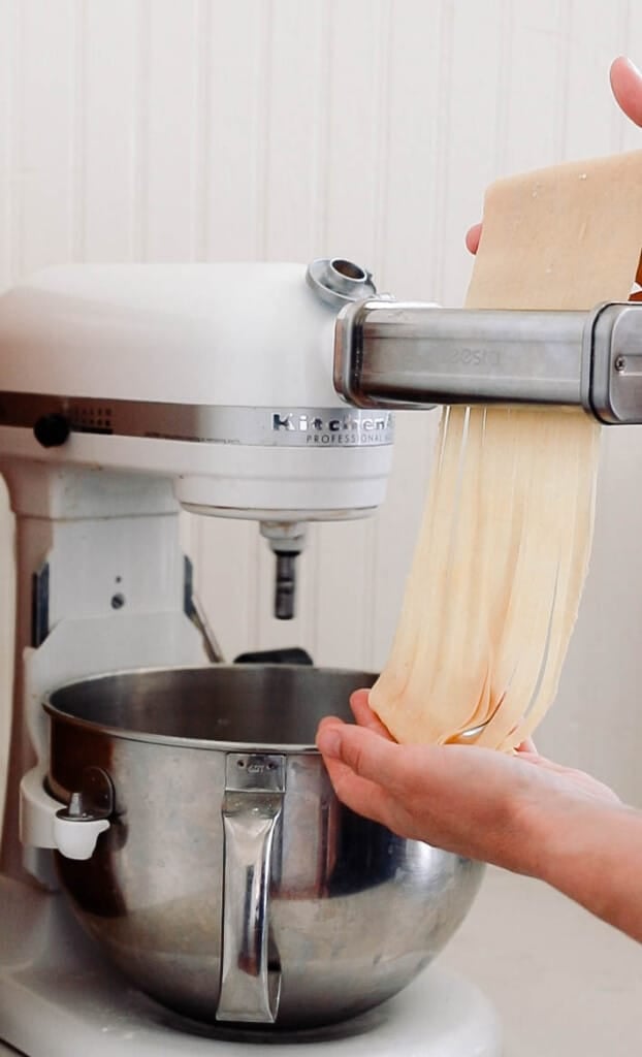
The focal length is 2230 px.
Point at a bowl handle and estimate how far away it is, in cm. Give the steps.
Pixel: (250, 886)
Edges: (246, 1021), (252, 753)
Apparent span = √((252 - 246)² + (1021 - 753)²) = 268 px
Physical span ≈ 12.8 cm
Distance = focal length · physical span / apparent span = 2230 · 12.8 / 268 = 106.5 cm
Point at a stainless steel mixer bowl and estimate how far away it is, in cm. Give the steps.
Pixel: (242, 849)
Edges: (63, 687), (399, 988)
Apparent span = √((399 - 63)² + (988 - 687)²) = 451 px
Physical span ≈ 22.3 cm
Distance = focal length · physical span / apparent span = 2230 · 22.3 / 451 = 110.3 cm
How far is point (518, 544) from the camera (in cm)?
101.4
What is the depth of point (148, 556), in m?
1.259
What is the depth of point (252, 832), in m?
1.059
